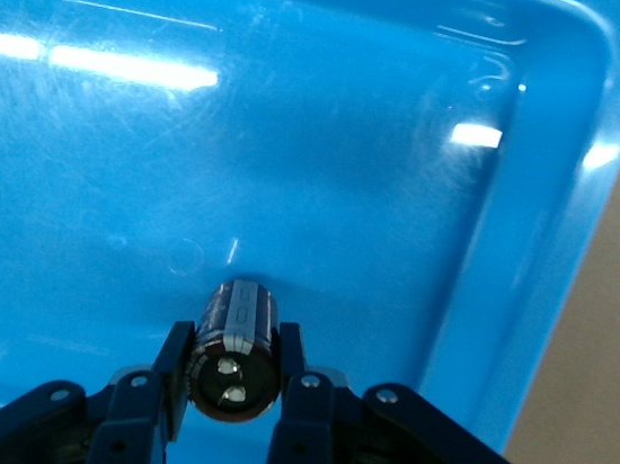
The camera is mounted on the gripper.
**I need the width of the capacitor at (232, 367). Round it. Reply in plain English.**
0.03 m

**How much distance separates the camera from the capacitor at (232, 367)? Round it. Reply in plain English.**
That's 0.13 m.

